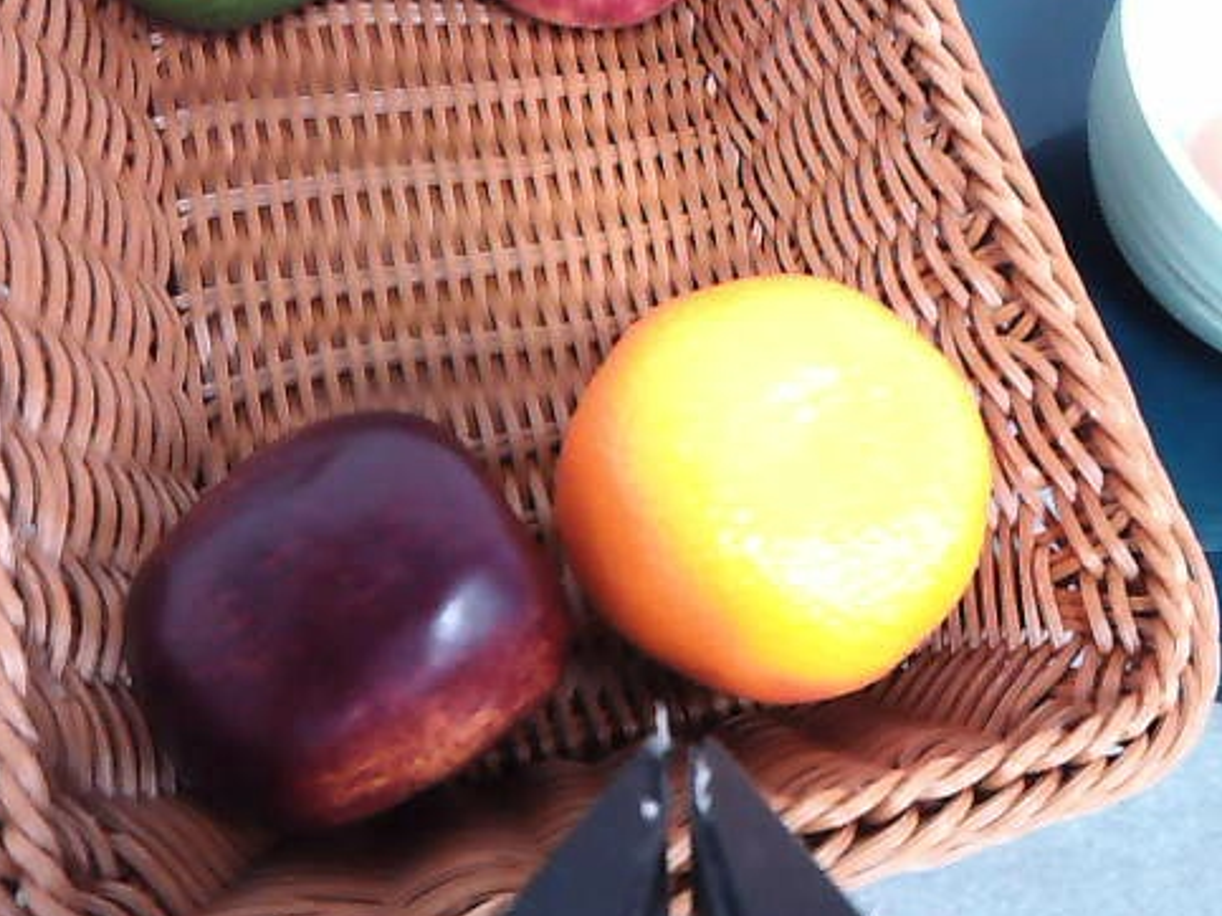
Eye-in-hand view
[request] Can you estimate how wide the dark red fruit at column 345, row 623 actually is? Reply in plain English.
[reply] Width-wise, the dark red fruit at column 345, row 623 comes in at 60 mm.
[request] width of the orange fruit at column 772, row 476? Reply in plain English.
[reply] The orange fruit at column 772, row 476 measures 72 mm across.
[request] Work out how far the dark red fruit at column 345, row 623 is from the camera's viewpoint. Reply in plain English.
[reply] The distance from the camera to the dark red fruit at column 345, row 623 is 163 mm.
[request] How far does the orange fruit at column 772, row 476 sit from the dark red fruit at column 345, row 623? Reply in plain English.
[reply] Taking depth into account, the dark red fruit at column 345, row 623 and the orange fruit at column 772, row 476 are 69 mm apart.
